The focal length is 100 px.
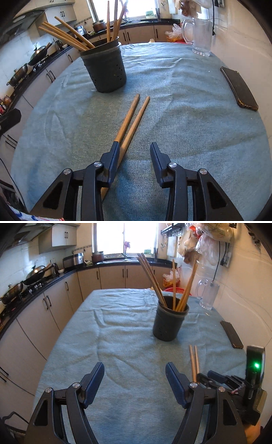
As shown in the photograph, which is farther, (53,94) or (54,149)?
(53,94)

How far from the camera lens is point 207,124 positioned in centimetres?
13.0

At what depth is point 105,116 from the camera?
0.567 ft

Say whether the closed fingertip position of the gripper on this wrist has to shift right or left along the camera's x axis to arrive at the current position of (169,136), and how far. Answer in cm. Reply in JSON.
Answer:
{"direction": "right", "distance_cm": 4.6}

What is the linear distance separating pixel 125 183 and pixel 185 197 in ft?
0.266

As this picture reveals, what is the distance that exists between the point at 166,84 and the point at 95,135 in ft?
0.526

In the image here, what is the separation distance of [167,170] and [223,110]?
16.0cm

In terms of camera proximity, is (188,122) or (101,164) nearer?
(101,164)

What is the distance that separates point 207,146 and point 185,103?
3.14 inches

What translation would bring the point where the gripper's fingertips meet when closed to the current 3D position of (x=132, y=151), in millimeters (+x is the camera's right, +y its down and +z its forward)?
(-4, 8, 0)

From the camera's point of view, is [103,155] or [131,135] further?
[131,135]

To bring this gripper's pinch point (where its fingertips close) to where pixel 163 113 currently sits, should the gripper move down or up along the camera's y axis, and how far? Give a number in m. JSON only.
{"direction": "up", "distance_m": 0.043}

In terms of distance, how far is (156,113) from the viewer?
15.9cm

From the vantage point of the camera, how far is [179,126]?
139 millimetres

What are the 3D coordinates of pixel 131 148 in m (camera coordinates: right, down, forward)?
(-0.004, 0.040, 0.133)

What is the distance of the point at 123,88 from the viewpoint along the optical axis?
0.209 metres

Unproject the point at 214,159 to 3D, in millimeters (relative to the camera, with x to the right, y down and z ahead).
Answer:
(106, 55, 98)

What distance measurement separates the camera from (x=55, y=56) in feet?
2.579

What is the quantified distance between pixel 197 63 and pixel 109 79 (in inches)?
10.02

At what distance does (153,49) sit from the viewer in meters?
0.335

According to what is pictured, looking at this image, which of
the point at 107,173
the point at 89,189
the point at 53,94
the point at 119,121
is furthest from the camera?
the point at 53,94

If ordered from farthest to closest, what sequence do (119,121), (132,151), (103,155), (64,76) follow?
1. (64,76)
2. (119,121)
3. (132,151)
4. (103,155)

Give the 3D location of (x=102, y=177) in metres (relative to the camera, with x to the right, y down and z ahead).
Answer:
(-0.024, 0.046, 0.068)

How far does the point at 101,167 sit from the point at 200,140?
0.415 ft

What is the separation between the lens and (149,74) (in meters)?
0.226

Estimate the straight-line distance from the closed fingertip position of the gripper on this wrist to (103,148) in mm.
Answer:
45

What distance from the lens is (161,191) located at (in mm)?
93
